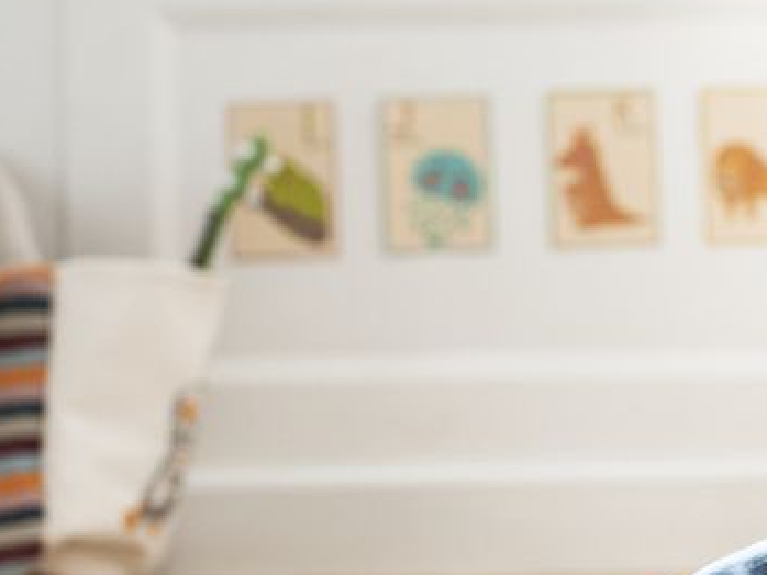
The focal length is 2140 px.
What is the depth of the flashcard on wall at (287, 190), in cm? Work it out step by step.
Endpoints: (281, 100), (280, 259)
Physical size ≈ 13.5 cm
Apparent size = √((281 − 280)² + (259 − 100)²) = 159 px
Distance from the camera = focal length × physical size ÷ apparent size = 2140 × 13.5 ÷ 159 = 181.7 cm
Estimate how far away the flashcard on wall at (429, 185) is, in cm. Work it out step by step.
Endpoints: (436, 97), (436, 254)
Physical size ≈ 13.3 cm
Apparent size = 254 − 97 = 157 px
Distance from the camera = focal length × physical size ÷ apparent size = 2140 × 13.3 ÷ 157 = 181.3 cm
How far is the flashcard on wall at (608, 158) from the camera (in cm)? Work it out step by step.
Endpoints: (602, 89), (602, 245)
Physical size ≈ 13.3 cm
Apparent size = 245 − 89 = 156 px
Distance from the camera = focal length × physical size ÷ apparent size = 2140 × 13.3 ÷ 156 = 182.4 cm
